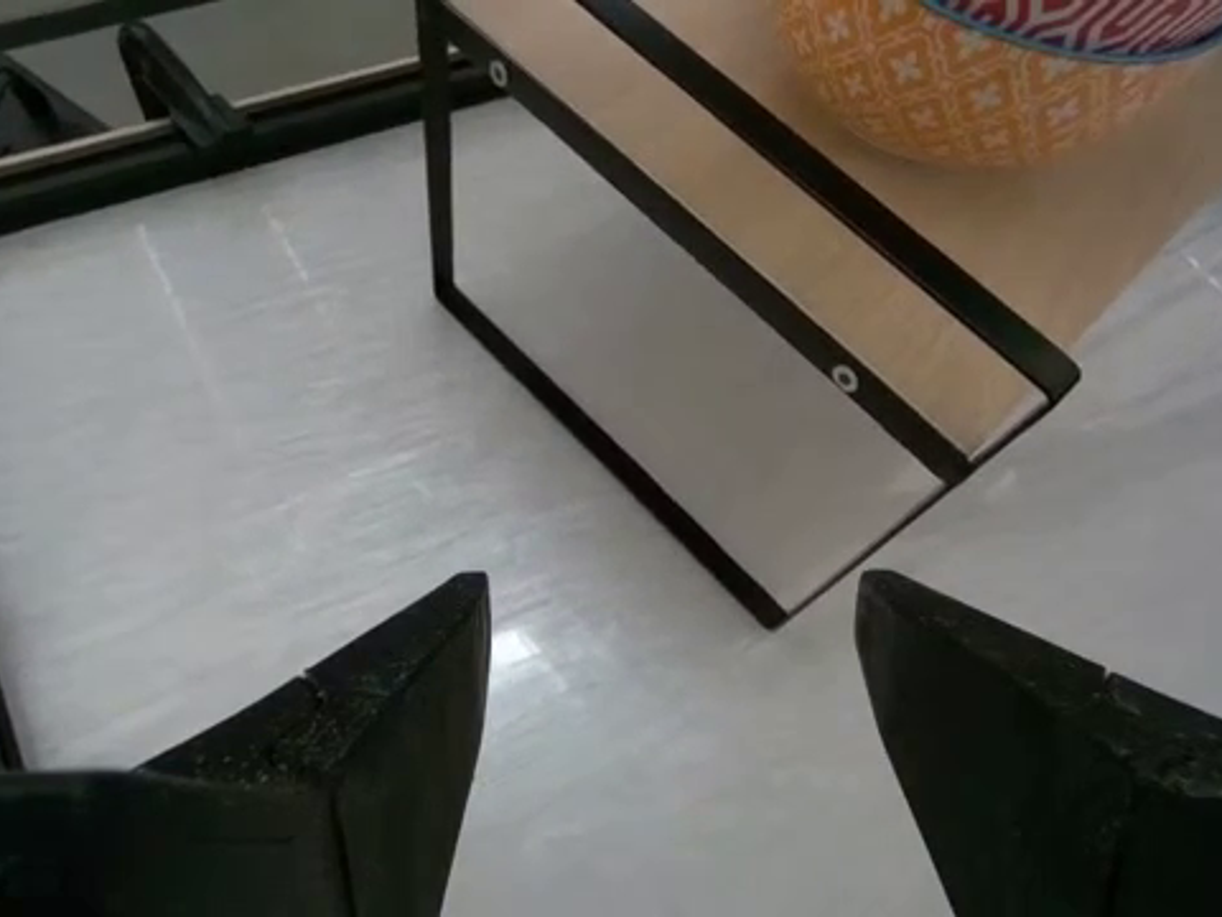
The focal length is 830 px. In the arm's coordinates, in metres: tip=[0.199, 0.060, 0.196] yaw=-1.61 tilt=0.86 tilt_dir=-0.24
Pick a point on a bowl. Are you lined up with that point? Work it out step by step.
Bowl: pixel (958, 98)
Spot straight below the gripper: (505, 794)
Offset right in the image ~ 0.086 m
Offset up in the image ~ 0.145 m
Image right, in the arm's axes = (cos(yaw), sin(yaw)) = (cos(-1.61), sin(-1.61)) = (-0.039, -0.999)
Image up, in the arm's axes = (-sin(yaw), cos(yaw)) = (0.999, -0.039)
Move = offset right * image right + offset up * image up = 0.086 * (-0.039, -0.999) + 0.145 * (0.999, -0.039) = (0.142, -0.092) m
Target = tip + move = (0.199, 0.060) + (0.142, -0.092) = (0.341, -0.032) m
Distance to move = sqrt(0.142**2 + (-0.092)**2) = 0.169 m
Lined up (within 0.02 m)? 0.169 >= 0.02, so no
